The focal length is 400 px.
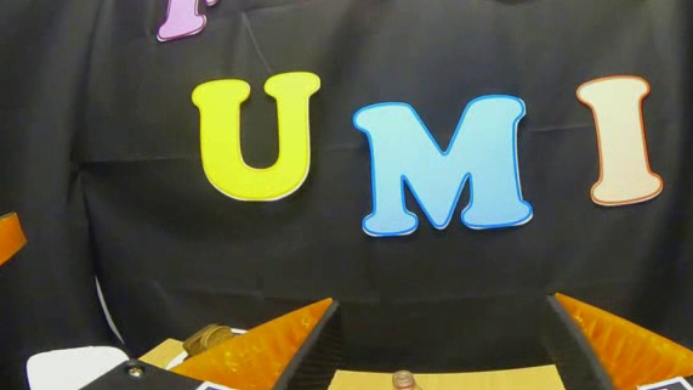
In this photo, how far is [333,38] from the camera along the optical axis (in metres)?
0.826

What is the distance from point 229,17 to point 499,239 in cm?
89.3

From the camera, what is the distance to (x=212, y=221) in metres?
0.944

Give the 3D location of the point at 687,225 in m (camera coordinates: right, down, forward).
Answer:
(0.735, 0.113, 0.625)

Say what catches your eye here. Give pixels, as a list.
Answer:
- cooker (73, 371)

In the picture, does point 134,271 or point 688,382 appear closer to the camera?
point 688,382

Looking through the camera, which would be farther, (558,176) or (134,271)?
(134,271)

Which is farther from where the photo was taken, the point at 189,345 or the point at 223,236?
the point at 223,236

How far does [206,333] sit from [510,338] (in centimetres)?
63.6

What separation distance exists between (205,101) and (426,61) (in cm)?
55.2

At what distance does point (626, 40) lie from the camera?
2.116ft

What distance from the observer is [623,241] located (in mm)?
690

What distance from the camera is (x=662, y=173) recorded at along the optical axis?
2.123 ft

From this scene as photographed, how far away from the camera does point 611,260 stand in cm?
70.2

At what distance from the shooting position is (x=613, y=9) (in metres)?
0.646

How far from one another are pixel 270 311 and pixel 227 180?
1.224ft

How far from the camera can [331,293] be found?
889 millimetres

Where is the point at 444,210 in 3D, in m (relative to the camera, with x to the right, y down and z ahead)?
(0.202, 0.040, 0.796)
